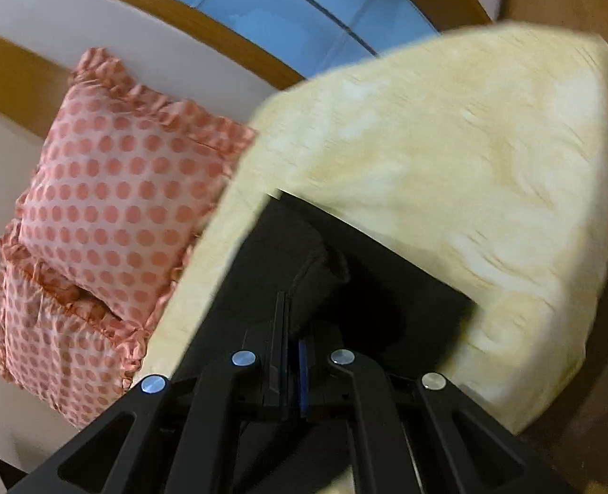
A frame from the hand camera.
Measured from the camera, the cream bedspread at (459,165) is 10.8 cm away.
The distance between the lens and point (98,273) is 40.9 cm.
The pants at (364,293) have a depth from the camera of 11.9 cm.
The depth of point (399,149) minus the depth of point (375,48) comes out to -79.8 cm.
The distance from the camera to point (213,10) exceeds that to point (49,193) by 32.3 cm.
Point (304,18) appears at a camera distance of 80.8 cm.
